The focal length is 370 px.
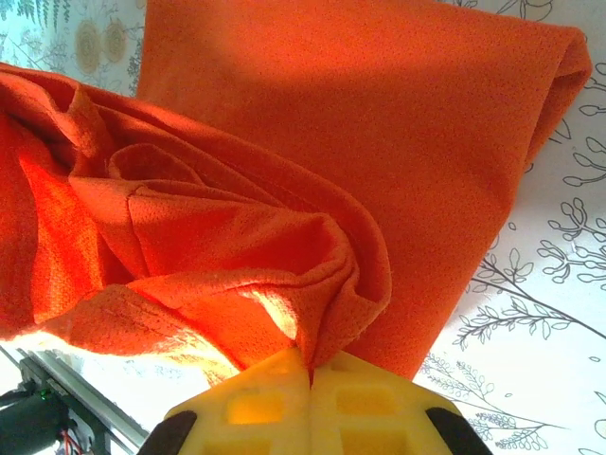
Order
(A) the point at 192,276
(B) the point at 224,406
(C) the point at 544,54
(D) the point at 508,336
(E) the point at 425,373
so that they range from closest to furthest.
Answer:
1. (B) the point at 224,406
2. (A) the point at 192,276
3. (C) the point at 544,54
4. (D) the point at 508,336
5. (E) the point at 425,373

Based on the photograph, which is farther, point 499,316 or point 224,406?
point 499,316

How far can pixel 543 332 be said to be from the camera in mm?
136

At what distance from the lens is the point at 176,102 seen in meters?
0.20

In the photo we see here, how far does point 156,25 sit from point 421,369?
0.23 metres

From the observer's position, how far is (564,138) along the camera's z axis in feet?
0.41

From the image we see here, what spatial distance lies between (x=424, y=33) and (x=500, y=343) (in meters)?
0.12

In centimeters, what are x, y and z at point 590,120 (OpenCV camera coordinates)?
(9.3, -3.5, 11.9)

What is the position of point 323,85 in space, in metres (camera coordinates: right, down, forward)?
(0.007, -0.058, 0.150)

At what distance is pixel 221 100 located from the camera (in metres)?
0.18

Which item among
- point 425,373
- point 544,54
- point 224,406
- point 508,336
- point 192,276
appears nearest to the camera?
point 224,406

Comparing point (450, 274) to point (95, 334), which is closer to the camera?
point (95, 334)

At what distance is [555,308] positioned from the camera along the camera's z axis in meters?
0.13

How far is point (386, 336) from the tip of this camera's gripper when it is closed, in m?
0.04

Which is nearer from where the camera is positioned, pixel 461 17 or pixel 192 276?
pixel 192 276

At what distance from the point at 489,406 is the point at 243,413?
123mm

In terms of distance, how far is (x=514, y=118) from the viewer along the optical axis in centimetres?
11.5

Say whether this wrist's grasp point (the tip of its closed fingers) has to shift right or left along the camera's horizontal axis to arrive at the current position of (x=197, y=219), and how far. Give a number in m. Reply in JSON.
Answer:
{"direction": "left", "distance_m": 0.034}

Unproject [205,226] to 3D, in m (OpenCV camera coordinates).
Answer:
(-0.031, 0.000, 0.114)

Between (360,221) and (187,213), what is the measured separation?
54 mm

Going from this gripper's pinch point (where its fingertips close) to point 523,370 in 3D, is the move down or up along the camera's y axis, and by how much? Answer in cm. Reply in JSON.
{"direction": "down", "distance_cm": 1.9}

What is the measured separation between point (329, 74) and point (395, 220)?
0.214ft

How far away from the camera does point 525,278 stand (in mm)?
136

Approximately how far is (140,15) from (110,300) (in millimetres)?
230

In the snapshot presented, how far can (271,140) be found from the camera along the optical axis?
164mm

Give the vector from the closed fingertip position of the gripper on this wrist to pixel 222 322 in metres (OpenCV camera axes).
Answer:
(-0.023, -0.011, 0.001)

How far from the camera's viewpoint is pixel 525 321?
0.14 metres
